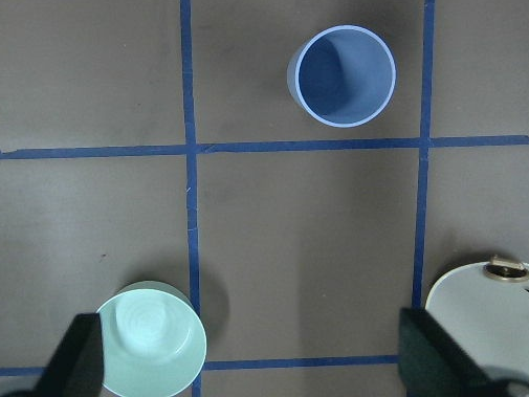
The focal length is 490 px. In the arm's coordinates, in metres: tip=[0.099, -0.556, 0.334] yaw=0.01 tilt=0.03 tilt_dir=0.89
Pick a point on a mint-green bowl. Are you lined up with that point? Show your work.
Mint-green bowl: pixel (154, 339)
Where the gripper would land: (218, 172)
Offset right in the picture: about -0.073 m
Offset up in the picture: about -0.179 m
Picture right, in the arm's axes = (cos(yaw), sin(yaw)) = (cos(0.01), sin(0.01)) = (1.000, 0.010)
Picture up, in the arm's axes = (-sin(yaw), cos(yaw)) = (-0.010, 1.000)
Move = offset right * picture right + offset up * picture up = -0.073 * (1.000, 0.010) + (-0.179) * (-0.010, 1.000) = (-0.071, -0.180) m
Target = tip + move = (0.099, -0.556) + (-0.071, -0.180) = (0.028, -0.736) m
Distance to move = sqrt((-0.071)^2 + (-0.180)^2) = 0.193 m
Lined up (within 0.02 m)? 0.193 >= 0.02, so no
